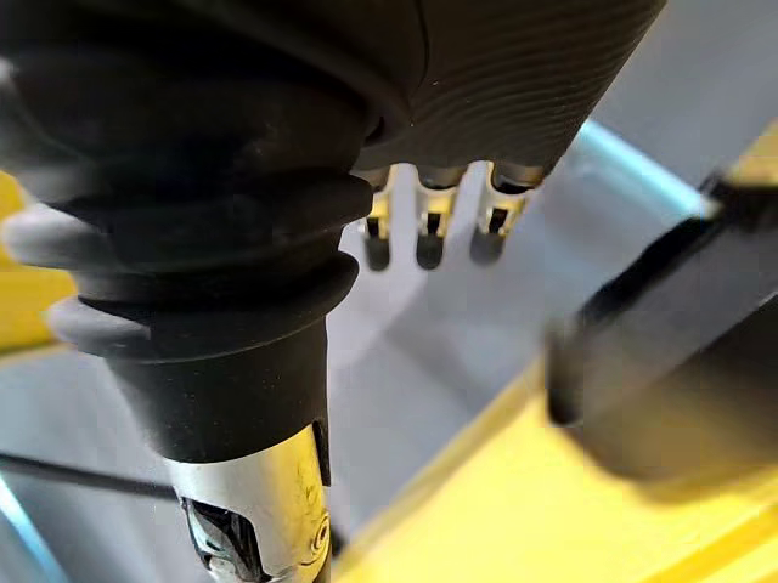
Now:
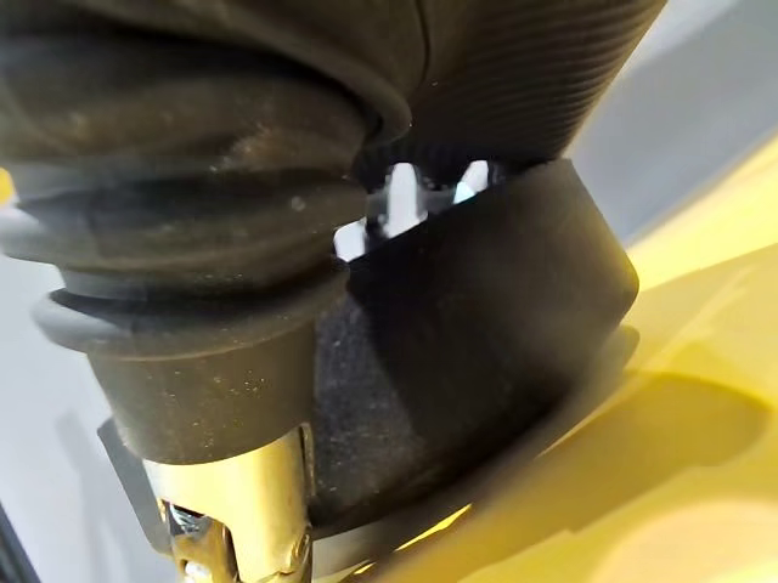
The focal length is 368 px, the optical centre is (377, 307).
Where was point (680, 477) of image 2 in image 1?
out of view
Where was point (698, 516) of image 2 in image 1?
out of view
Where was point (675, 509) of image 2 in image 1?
out of view
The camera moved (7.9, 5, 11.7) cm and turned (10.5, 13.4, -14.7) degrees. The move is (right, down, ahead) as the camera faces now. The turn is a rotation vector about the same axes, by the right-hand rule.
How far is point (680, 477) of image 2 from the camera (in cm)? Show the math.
Same point in image 1: out of view, so can't triangulate
Depth ≈ 12.1 cm
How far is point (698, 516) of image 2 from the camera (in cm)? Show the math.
Same point in image 1: out of view, so can't triangulate
Depth ≈ 10.1 cm
